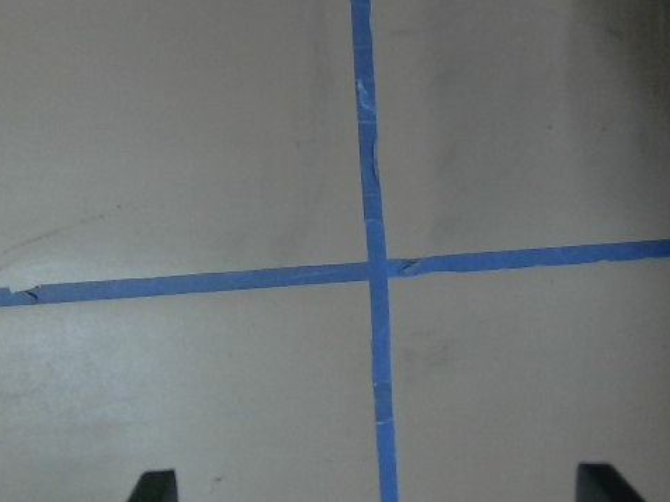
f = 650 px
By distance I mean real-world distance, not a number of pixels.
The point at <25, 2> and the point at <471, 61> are 0.218 meters apart.
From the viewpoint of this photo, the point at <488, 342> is 0.354 meters away.
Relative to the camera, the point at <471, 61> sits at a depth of 0.329 meters.
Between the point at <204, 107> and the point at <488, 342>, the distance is 0.193 meters.
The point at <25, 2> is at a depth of 0.307 meters.
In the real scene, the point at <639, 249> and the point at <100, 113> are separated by 0.289 meters, point to point.
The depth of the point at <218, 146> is 0.325 meters.
